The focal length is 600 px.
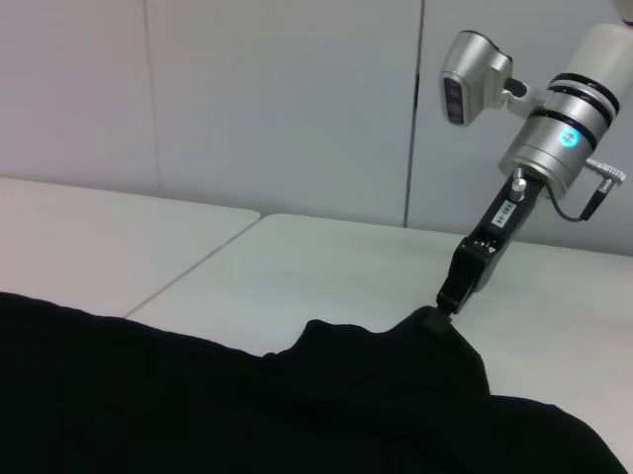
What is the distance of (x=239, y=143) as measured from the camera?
863mm

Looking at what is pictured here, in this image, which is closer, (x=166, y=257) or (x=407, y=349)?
(x=407, y=349)

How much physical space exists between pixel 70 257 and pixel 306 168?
13.13 inches

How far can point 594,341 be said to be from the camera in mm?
533

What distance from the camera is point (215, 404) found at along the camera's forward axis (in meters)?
0.422

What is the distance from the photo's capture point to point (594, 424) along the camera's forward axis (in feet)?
1.391

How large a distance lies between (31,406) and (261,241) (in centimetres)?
37.0

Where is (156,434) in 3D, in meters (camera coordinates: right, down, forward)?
(-0.099, 0.127, 0.393)

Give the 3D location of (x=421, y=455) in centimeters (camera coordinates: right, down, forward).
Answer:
(6.9, 13.4, 37.5)

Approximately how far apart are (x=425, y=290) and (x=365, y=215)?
0.242 m

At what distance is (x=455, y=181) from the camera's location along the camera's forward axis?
2.612 ft

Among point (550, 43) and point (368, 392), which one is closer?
point (368, 392)

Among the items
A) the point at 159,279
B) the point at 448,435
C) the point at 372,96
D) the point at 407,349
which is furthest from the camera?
the point at 372,96

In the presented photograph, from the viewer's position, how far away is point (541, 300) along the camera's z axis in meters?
0.608

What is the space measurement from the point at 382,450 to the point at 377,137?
0.507 metres

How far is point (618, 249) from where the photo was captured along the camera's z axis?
75.2 centimetres

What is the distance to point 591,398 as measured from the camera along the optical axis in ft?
1.485

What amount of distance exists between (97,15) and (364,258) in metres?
0.517

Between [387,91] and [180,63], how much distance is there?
293 mm

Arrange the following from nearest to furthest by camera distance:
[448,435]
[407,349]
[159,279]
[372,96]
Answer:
[448,435]
[407,349]
[159,279]
[372,96]

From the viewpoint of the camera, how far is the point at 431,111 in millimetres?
776

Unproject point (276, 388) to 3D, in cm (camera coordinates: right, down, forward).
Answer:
(-2.4, 10.7, 43.5)

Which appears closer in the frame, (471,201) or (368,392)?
(368,392)
